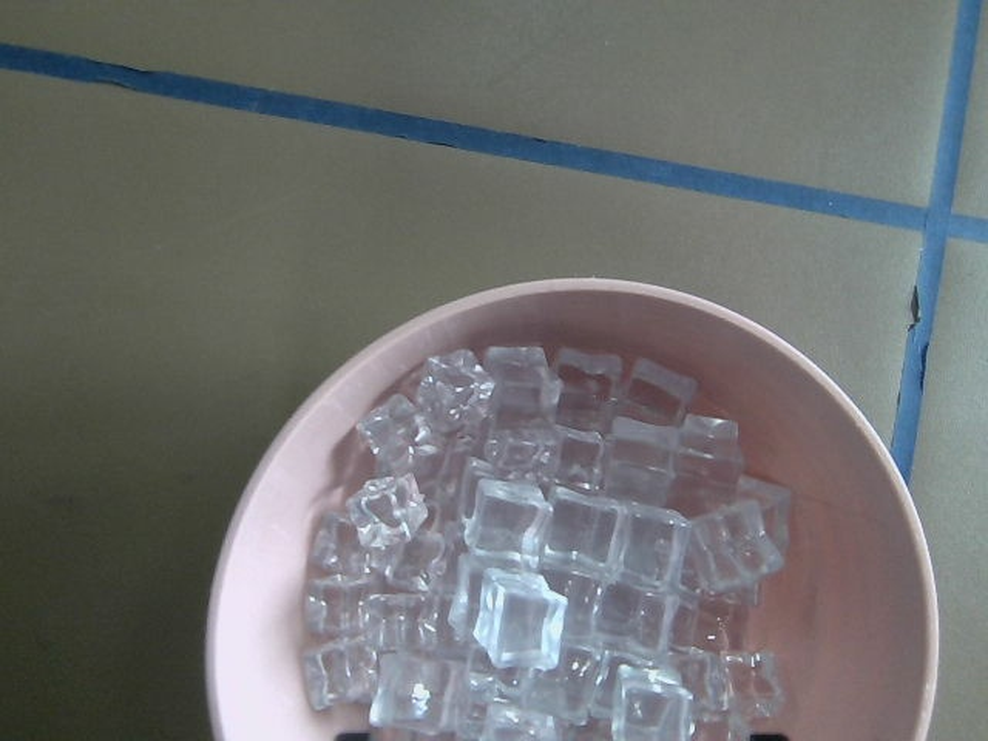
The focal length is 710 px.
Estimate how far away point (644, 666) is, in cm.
23.9
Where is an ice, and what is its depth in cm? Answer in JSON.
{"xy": [519, 621], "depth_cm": 23.6}
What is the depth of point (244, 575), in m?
0.20
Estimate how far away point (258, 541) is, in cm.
20.5
